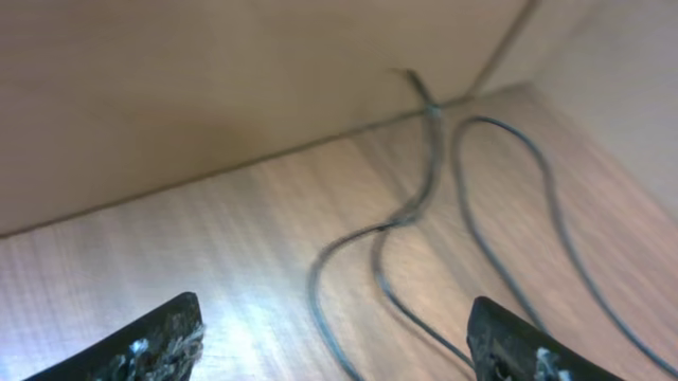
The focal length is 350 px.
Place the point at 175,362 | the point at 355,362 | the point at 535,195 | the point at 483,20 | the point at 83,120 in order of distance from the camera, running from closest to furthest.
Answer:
the point at 175,362
the point at 83,120
the point at 355,362
the point at 483,20
the point at 535,195

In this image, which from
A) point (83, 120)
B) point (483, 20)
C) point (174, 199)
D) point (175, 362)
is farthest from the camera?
point (483, 20)

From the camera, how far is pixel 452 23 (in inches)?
10.15

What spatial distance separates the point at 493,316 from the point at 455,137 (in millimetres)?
302

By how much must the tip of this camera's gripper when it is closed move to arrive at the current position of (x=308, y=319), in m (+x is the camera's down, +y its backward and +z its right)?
(0.052, -0.134, -0.020)

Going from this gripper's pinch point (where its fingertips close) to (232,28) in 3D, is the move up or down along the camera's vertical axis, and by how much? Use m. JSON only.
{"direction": "up", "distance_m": 0.115}

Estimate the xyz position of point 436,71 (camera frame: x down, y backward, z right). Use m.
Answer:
(-0.107, -0.304, 0.087)

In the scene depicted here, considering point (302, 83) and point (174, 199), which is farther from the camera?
point (174, 199)

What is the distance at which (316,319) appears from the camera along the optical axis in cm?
23.1

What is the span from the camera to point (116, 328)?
0.662ft

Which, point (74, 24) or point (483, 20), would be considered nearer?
point (74, 24)

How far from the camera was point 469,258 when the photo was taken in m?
0.284

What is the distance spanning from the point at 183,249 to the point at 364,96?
18.0cm

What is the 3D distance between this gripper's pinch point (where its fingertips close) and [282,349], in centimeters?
14.3

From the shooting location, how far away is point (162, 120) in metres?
0.198

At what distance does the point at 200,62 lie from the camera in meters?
0.178

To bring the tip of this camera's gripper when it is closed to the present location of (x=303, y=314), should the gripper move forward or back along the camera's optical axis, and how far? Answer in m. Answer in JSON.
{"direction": "forward", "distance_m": 0.135}

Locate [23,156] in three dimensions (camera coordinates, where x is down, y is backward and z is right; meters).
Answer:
(-0.018, -0.171, -0.159)

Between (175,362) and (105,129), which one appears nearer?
(175,362)

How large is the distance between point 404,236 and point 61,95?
0.234m

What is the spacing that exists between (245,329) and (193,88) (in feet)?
0.490

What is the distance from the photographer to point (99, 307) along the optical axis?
20.6cm

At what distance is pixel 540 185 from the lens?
13.76 inches

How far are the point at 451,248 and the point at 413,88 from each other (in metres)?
0.145

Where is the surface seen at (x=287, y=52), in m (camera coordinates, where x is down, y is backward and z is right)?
(-0.082, -0.202, -0.031)

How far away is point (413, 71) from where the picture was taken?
0.286 m

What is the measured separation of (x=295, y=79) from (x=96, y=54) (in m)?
0.109
